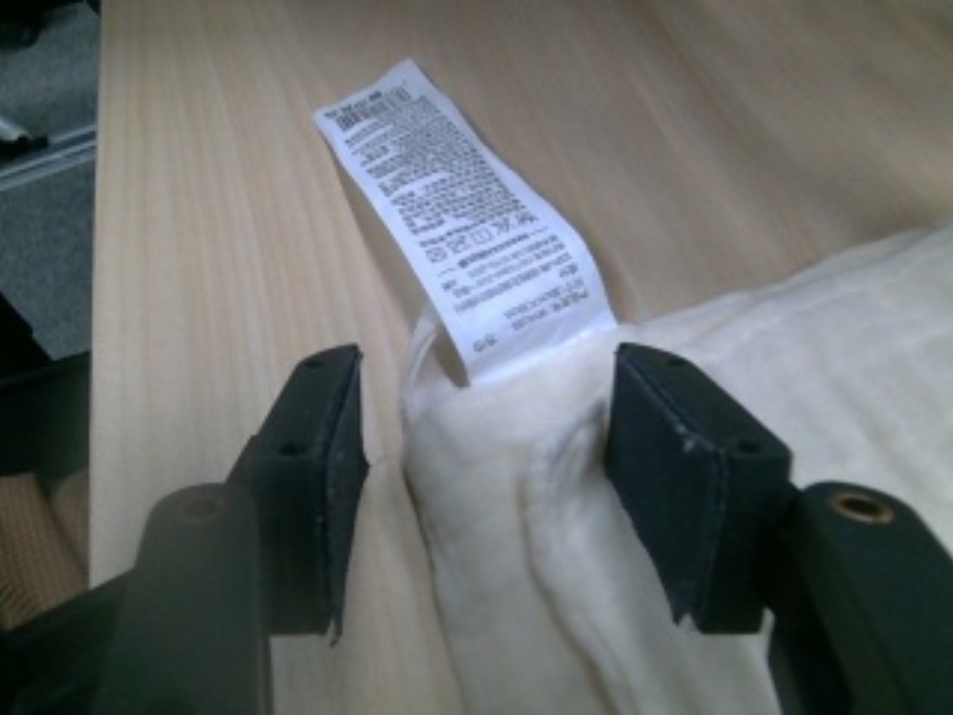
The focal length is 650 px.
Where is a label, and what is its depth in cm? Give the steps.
Position in the image: (457, 210)
Opposite edges: (404, 254), (524, 182)
Span in the image = sqrt((524 - 404)^2 + (254 - 182)^2) = 140 px
Real span ≈ 3.1 cm
Distance = focal length * real span / span in the image = 650 * 3.1 / 140 = 14.4 cm
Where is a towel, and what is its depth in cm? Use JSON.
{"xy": [874, 388], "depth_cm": 11.1}
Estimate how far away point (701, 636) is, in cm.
8.8
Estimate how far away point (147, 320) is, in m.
0.145
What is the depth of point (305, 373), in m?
0.090
